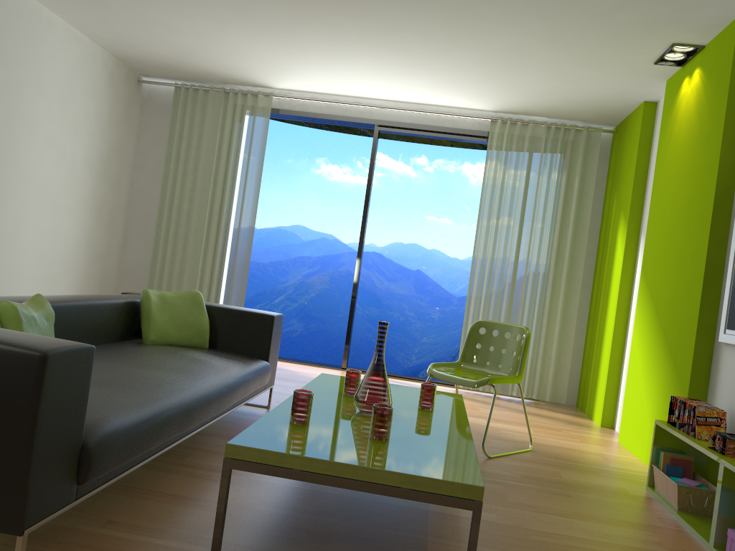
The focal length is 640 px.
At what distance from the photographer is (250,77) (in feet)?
19.4

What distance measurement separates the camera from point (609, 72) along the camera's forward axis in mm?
4591

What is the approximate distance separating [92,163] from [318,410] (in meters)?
4.17

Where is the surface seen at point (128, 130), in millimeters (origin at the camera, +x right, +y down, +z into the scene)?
(-2367, -1430, 6294)

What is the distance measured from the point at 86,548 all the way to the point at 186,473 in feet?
2.54

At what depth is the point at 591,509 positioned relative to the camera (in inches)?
116

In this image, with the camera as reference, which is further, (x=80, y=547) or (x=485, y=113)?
(x=485, y=113)

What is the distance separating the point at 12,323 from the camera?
239 cm

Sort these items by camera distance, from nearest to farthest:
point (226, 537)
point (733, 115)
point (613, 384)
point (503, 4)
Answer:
point (226, 537)
point (733, 115)
point (503, 4)
point (613, 384)

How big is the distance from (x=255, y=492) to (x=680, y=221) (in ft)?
9.93

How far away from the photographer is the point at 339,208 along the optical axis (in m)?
12.4

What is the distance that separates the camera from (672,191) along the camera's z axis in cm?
417

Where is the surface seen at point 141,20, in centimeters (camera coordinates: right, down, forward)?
(-172, -194, 484)

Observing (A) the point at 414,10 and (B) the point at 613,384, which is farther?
(B) the point at 613,384

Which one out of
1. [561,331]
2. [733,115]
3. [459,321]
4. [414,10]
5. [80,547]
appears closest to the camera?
[80,547]

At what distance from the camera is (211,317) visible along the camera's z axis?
396 cm

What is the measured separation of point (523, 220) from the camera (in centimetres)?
594

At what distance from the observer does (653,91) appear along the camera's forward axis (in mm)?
4861

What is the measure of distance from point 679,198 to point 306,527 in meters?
3.13

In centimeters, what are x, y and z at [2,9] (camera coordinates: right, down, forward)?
(-252, -184, 440)

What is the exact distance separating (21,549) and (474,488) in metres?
1.24

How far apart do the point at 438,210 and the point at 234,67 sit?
713 cm

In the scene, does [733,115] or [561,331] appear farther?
[561,331]
